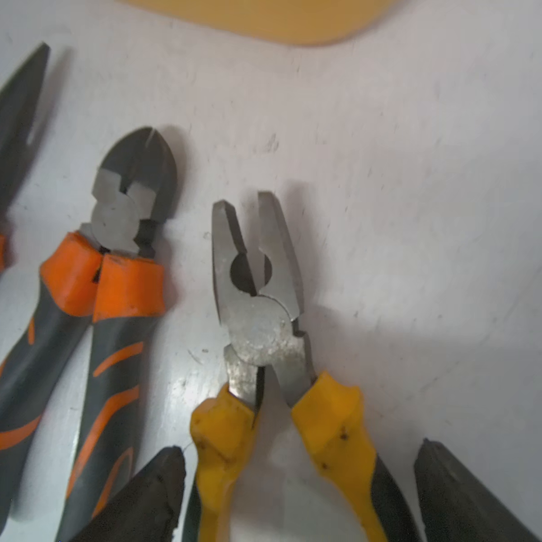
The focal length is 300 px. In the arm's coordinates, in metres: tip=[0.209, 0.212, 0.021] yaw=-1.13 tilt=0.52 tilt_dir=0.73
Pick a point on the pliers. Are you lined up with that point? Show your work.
Pliers: pixel (259, 315)
Where the gripper would land: (292, 434)
Offset right in the image ≈ -0.009 m
Offset up in the image ≈ 0.041 m
Image right, in the arm's axes = (cos(yaw), sin(yaw)) = (cos(-1.13), sin(-1.13)) = (0.427, -0.904)
Image up, in the arm's axes = (-sin(yaw), cos(yaw)) = (0.904, 0.427)
Move = offset right * image right + offset up * image up = -0.009 * (0.427, -0.904) + 0.041 * (0.904, 0.427) = (0.033, 0.026) m
Goal = tip + move = (0.209, 0.212) + (0.033, 0.026) = (0.242, 0.238) m
Length of the move = sqrt(0.033^2 + 0.026^2) = 0.042 m
Lined up (within 0.02 m)? 0.042 >= 0.02, so no
